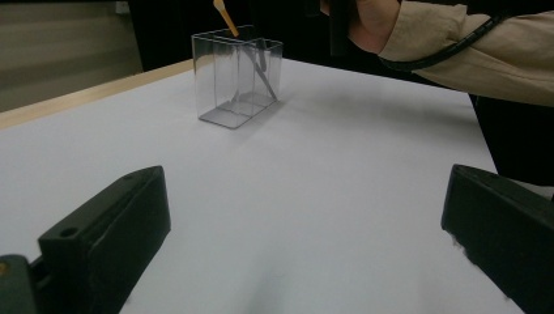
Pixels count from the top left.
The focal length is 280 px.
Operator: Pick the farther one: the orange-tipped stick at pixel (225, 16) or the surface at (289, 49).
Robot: the surface at (289, 49)
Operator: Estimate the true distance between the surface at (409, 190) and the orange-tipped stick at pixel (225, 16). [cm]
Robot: ~29.7 centimeters
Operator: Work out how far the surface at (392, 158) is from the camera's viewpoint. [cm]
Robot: ~32.2 centimeters
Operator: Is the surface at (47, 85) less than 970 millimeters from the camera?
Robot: no
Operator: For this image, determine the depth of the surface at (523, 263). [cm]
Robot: ~6.8 centimeters
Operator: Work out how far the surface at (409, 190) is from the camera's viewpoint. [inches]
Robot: ~10.8 inches
